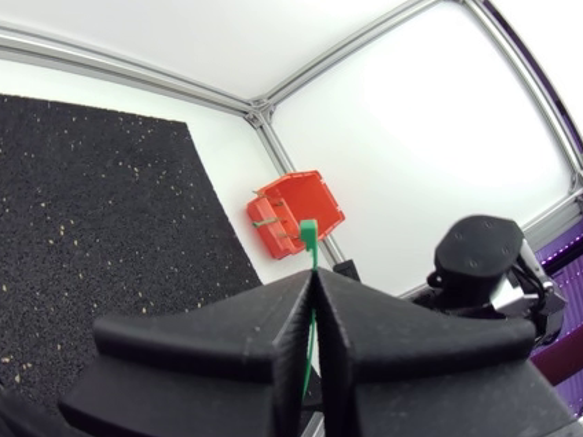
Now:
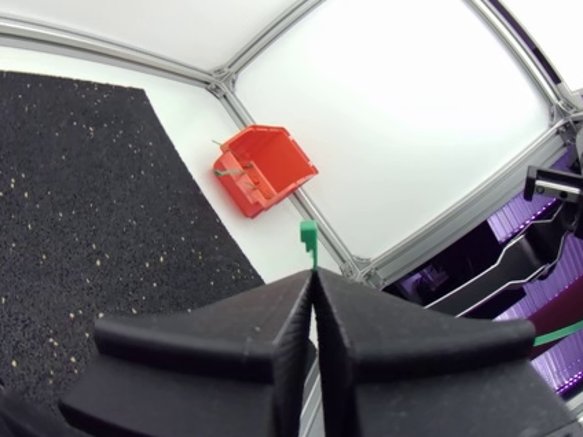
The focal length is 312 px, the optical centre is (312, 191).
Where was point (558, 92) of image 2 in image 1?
[582, 161]
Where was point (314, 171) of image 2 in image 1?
[341, 216]
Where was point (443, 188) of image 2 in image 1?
hidden
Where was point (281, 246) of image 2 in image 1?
hidden
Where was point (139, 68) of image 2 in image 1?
[177, 95]
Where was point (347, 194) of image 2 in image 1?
[368, 238]
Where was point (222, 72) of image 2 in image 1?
[260, 102]
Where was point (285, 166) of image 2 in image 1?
[314, 210]
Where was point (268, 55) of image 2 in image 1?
[308, 92]
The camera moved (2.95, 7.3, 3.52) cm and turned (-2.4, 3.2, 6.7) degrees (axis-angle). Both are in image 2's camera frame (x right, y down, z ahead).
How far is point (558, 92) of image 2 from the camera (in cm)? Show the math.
Match in image 1: (582, 161)
Lens distortion: too large to triangulate
Estimated depth ≈ 61.6 cm
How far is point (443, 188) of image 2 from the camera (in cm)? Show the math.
Match in image 1: hidden, so can't triangulate
Estimated depth ≈ 77.9 cm
